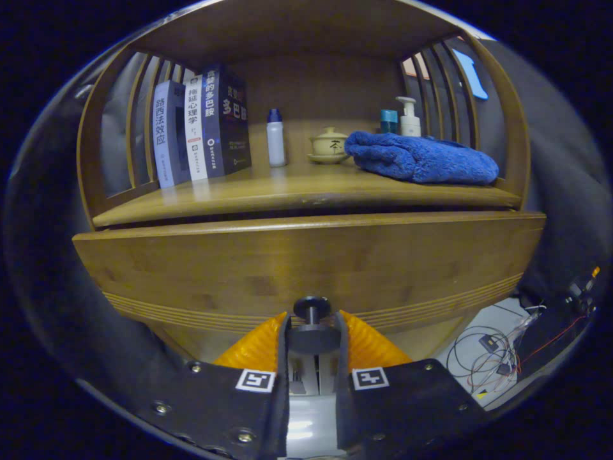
[request] depth from camera for point x=423, y=272
[a] 273 mm [b] 492 mm [c] 151 mm
[reply] [c]
[request] What is the true 3D distance from the small white bottle located at x=276, y=137 to the pump bottle located at x=409, y=118?
[a] 281 mm [b] 469 mm [c] 169 mm [d] 101 mm
[reply] [a]
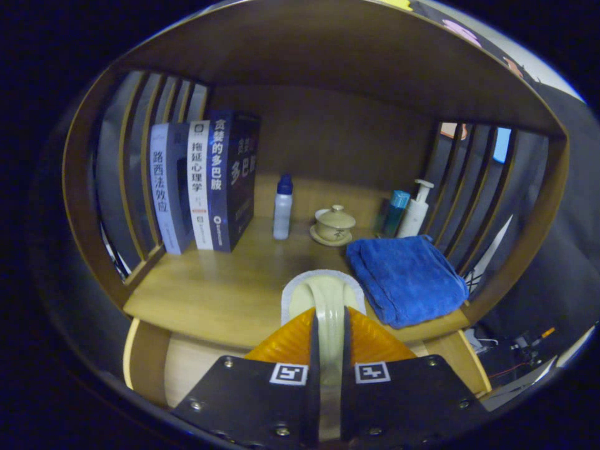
[request] depth from camera for the wooden countertop located at x=222, y=294
[a] 158 mm [b] 95 mm [c] 264 mm
[reply] [c]
[request] What is the true 3D distance from the teal-capped bottle located at x=395, y=212 to the folded blue towel located at x=407, y=278?
[a] 196 mm [b] 107 mm
[reply] [a]
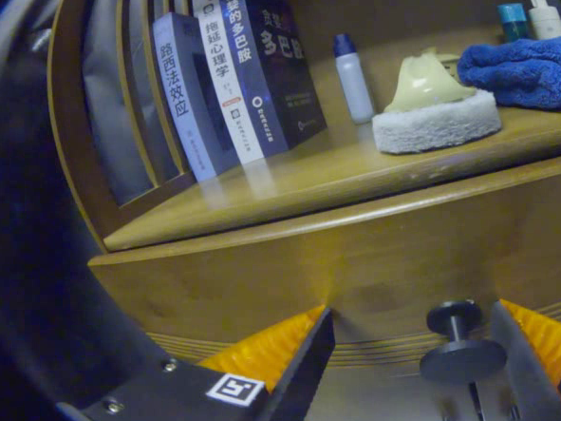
[request] depth from camera for point x=244, y=349
[a] 52 mm [b] 114 mm
[reply] [b]
[request] What is the true 3D distance from point x=252, y=58 to point x=244, y=349?
[a] 331 mm [b] 200 mm
[reply] [a]
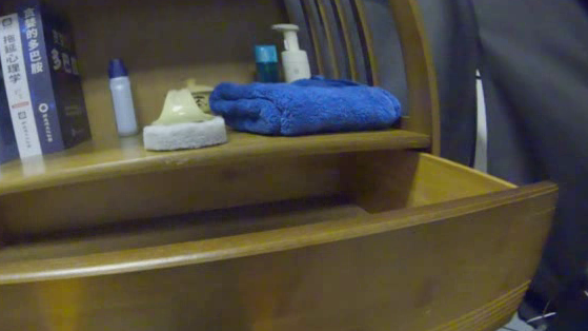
[request] depth from camera for the brown wooden cabinet located at x=155, y=300
[a] 111 mm [b] 76 mm
[reply] [a]
[request] What is the true 3D distance from the brown wooden cabinet located at x=155, y=300 to the folded blue towel located at x=305, y=105?
[a] 161 mm [b] 380 mm [c] 104 mm [d] 247 mm
[reply] [d]
